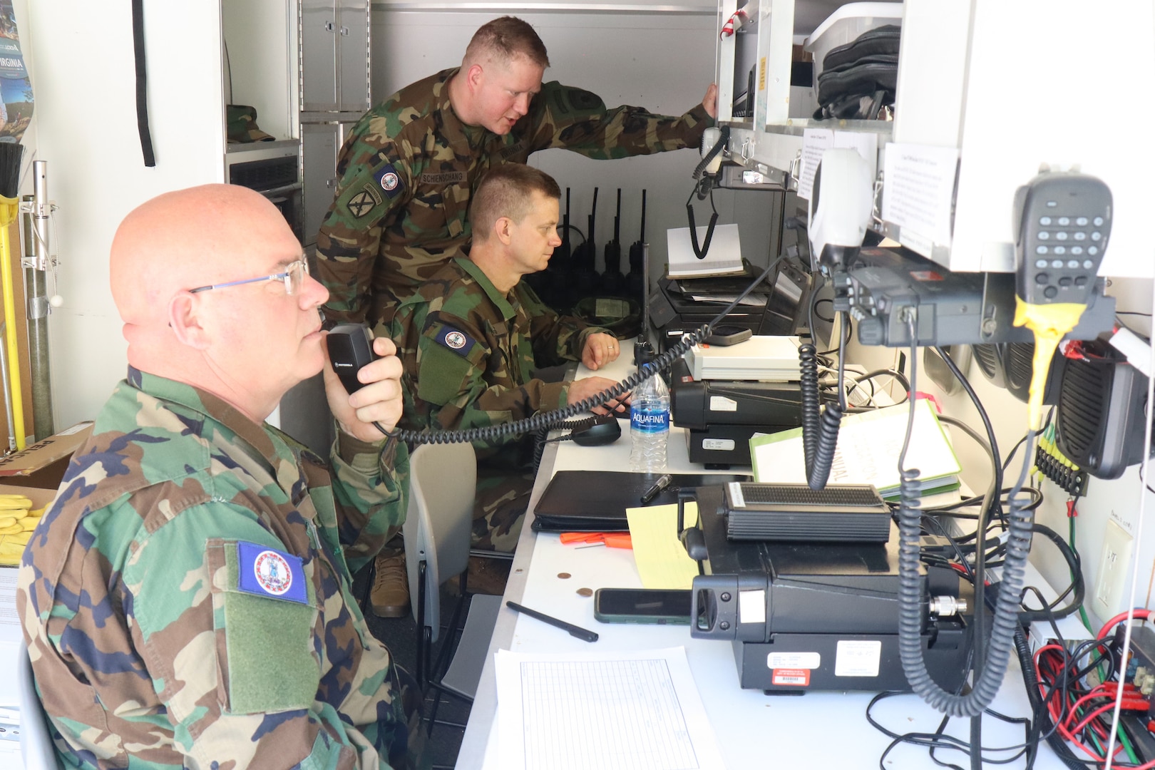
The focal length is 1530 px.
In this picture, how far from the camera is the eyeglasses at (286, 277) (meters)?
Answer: It's 1.61 meters away.
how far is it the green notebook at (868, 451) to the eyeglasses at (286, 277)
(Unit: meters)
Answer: Around 0.80 meters, point to point.
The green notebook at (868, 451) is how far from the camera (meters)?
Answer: Approximately 1.98 meters.
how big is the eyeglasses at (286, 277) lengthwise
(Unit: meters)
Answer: I make the eyeglasses at (286, 277) about 0.13 meters.
